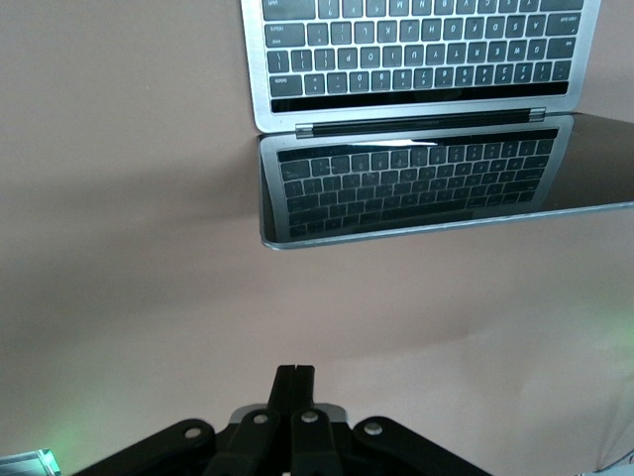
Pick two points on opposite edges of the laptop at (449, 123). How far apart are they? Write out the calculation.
Real span ≈ 27.1 cm
Edges: (256, 123), (573, 123)
Span in the image = 573 − 256 = 317 px
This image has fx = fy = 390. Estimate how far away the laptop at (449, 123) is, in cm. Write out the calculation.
Distance from the camera = focal length × real span ÷ span in the image = 390 × 27.1 ÷ 317 = 33.3 cm
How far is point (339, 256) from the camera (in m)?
0.391
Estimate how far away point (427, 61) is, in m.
0.323
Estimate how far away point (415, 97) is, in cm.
33.4
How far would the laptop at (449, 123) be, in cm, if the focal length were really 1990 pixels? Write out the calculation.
Distance from the camera = focal length × real span ÷ span in the image = 1990 × 27.1 ÷ 317 = 170.1 cm
